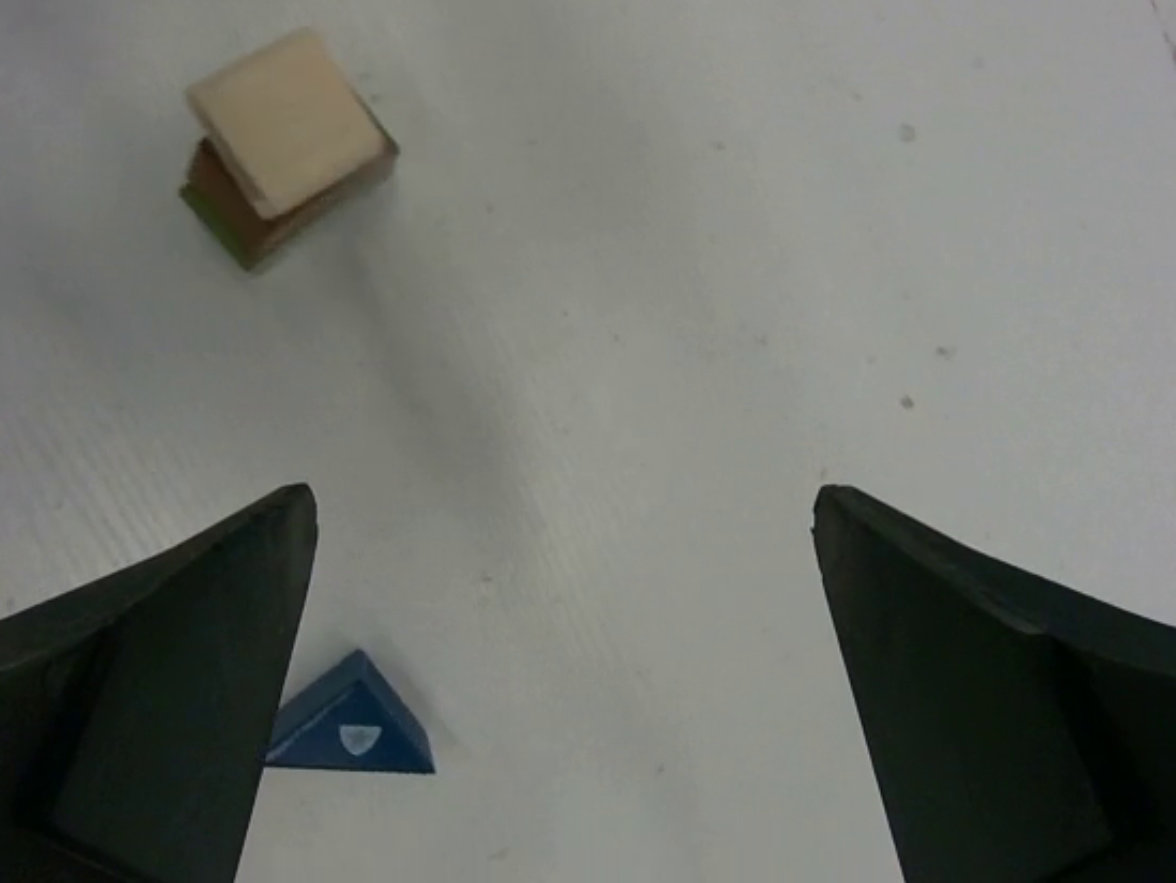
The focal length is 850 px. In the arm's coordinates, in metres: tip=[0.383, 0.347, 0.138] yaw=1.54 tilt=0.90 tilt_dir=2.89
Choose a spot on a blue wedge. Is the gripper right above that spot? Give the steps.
Blue wedge: pixel (360, 723)
Going straight down, the gripper lands at: (458, 430)
Offset right in the image ≈ -0.033 m
Offset up in the image ≈ -0.087 m
Image right, in the arm's axes = (cos(yaw), sin(yaw)) = (cos(1.54), sin(1.54)) = (0.031, 1.000)
Image up, in the arm's axes = (-sin(yaw), cos(yaw)) = (-1.000, 0.031)
Move = offset right × image right + offset up × image up = -0.033 × (0.031, 1.000) + (-0.087) × (-1.000, 0.031) = (0.086, -0.036) m
Target = tip + move = (0.383, 0.347) + (0.086, -0.036) = (0.469, 0.311) m
Distance to move = √(0.086² + (-0.036)²) = 0.093 m
Lined up (within 0.02 m)? 0.093 ≥ 0.02, so no
